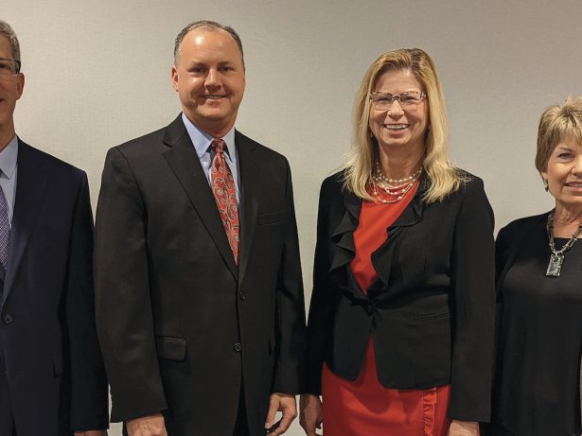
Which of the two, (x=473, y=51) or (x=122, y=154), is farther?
(x=473, y=51)

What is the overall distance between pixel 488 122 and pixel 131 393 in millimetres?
1787

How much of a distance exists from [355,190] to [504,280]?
55cm

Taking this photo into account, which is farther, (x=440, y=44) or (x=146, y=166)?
(x=440, y=44)

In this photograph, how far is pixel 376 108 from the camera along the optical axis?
2037 mm

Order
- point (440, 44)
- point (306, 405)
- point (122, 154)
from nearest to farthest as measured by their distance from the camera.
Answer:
point (122, 154)
point (306, 405)
point (440, 44)

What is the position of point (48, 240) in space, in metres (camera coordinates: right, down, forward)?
(-0.70, 0.07, 1.86)

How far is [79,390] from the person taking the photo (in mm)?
1876

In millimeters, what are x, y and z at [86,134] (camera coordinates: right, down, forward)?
(-785, -320, 2483)

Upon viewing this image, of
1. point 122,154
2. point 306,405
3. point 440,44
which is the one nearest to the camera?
point 122,154

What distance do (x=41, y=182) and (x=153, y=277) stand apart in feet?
1.46

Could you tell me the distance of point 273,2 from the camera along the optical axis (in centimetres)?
256

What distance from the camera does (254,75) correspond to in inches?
102

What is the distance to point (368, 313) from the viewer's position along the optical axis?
78.0 inches

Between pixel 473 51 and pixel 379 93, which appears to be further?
pixel 473 51

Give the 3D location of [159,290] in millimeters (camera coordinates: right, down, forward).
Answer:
(-372, 206, 1836)

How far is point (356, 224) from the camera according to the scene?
2041 mm

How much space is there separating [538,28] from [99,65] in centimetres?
174

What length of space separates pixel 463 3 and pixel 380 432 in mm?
1703

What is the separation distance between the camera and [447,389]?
1974 millimetres

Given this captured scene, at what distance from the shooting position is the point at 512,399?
2.04 m

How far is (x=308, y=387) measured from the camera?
2.14 meters

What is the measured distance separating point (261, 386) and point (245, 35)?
137 cm
